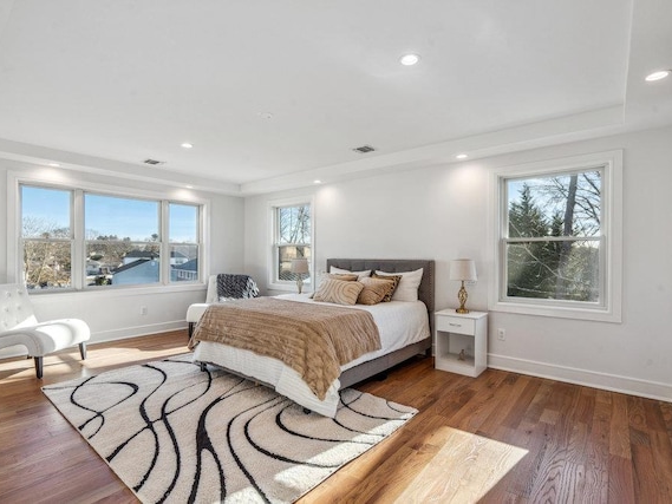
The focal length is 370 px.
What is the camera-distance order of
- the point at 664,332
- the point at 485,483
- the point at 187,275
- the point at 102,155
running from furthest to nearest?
1. the point at 187,275
2. the point at 102,155
3. the point at 664,332
4. the point at 485,483

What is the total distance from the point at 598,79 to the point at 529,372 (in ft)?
8.89

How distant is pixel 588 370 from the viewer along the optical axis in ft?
11.6

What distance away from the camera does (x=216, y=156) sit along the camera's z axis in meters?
4.64

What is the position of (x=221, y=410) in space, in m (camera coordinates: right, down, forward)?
(-0.89, 1.23, 2.86)

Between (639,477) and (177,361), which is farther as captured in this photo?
(177,361)

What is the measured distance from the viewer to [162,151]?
4395 mm

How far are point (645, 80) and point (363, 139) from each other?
7.63 feet

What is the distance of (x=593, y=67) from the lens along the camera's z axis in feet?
8.11

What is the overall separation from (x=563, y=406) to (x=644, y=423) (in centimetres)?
50

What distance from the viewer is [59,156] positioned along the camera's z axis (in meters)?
4.30

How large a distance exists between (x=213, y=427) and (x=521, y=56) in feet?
10.4

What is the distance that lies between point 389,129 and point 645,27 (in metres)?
2.11

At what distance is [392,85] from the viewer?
2.72 meters

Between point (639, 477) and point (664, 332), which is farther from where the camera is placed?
point (664, 332)

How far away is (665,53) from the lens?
202 centimetres

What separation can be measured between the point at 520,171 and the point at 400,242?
61.8 inches

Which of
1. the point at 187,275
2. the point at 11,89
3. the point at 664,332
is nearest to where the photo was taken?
the point at 11,89

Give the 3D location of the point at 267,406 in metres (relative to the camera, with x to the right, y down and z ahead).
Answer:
(-0.55, 1.23, 2.94)

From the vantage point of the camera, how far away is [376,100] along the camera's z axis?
2988 mm

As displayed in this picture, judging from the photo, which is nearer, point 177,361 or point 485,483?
point 485,483

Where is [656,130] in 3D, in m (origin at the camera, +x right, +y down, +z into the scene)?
(2.73, -1.04, 3.25)

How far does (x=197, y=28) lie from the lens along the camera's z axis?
6.61 ft
